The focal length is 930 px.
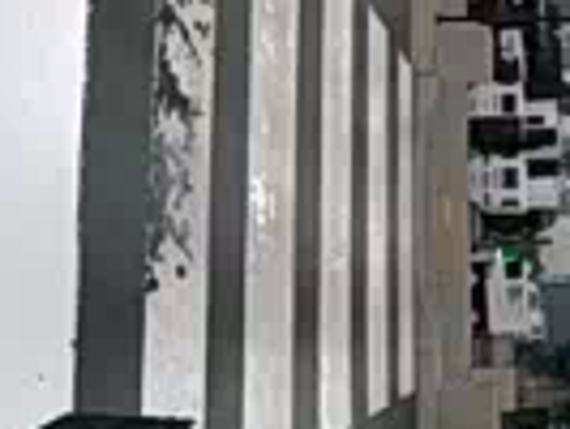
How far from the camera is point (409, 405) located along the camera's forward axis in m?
6.095

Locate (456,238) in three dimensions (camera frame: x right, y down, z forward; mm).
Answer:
(1328, 188, 7225)

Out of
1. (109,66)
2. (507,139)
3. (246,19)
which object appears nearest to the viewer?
(109,66)

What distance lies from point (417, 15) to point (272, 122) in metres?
3.253

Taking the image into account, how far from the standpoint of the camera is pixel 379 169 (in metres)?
5.332

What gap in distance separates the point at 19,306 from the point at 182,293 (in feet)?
7.047

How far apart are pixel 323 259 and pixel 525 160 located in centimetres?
547.1

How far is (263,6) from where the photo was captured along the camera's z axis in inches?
135.40

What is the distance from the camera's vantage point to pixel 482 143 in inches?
361.65

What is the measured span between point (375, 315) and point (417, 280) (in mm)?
1458

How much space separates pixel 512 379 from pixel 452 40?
125.92 inches

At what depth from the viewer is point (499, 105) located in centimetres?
899.4

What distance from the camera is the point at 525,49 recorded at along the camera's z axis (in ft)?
30.510

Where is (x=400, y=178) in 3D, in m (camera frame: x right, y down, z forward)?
(0.746, -0.234, 6.032)

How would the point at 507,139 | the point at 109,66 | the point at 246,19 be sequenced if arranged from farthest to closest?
the point at 507,139 > the point at 246,19 > the point at 109,66

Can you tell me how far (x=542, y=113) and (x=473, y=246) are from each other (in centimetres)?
169.1

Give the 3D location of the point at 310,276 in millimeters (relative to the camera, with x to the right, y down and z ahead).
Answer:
(119, 254, 3953)

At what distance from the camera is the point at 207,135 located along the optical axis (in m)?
2.933

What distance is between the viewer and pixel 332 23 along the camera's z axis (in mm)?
4385

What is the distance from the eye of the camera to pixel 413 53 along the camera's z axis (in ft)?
21.132

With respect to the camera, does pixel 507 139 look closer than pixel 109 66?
No

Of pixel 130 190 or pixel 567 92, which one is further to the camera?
pixel 567 92
